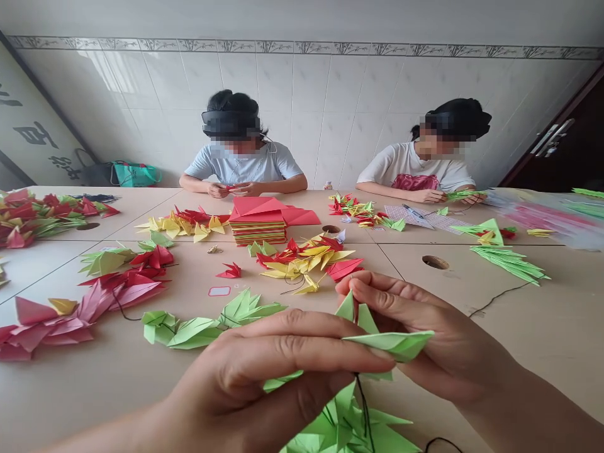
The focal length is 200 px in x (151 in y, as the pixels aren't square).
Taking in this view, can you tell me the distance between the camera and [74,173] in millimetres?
1607

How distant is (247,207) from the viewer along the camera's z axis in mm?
500

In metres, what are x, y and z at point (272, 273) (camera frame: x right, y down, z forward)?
(-0.058, 0.124, 0.389)

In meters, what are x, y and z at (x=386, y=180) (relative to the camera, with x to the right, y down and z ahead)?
(0.429, -0.311, 1.052)

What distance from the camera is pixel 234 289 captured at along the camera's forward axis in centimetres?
36.3

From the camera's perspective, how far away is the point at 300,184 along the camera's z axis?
2.977ft

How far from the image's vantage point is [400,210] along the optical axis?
30.09 inches

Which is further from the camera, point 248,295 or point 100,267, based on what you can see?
point 100,267

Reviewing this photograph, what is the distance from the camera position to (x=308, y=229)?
0.597 meters

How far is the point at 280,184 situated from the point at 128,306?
0.693 metres

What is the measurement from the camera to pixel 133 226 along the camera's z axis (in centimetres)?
57.8

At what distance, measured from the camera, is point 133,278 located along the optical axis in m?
0.342

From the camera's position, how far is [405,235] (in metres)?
0.589

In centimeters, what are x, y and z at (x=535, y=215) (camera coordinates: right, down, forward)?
(77.4, -5.0, 71.9)

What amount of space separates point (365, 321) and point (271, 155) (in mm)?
940

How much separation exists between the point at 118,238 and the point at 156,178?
1.682 meters

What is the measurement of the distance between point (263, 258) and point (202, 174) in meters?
0.759

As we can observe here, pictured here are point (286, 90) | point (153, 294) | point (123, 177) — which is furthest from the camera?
point (123, 177)

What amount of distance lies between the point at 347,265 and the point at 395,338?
0.340 metres

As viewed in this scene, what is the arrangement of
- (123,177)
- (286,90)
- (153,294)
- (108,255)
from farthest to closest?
(123,177), (286,90), (108,255), (153,294)

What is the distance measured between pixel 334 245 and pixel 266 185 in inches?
17.77

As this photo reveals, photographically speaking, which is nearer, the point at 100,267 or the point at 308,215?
the point at 100,267
